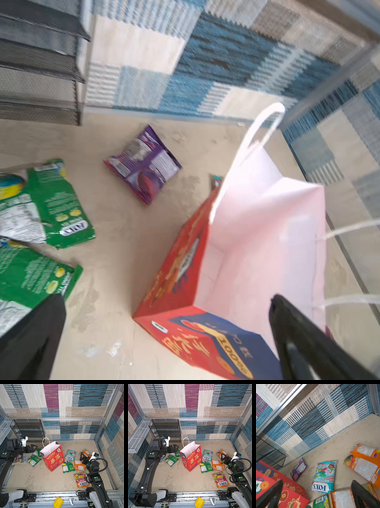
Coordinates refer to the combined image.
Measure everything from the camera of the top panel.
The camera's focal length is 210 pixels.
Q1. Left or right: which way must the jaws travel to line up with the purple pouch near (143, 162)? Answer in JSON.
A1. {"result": "left"}

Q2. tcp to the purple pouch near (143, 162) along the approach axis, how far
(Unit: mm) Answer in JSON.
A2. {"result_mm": 391}

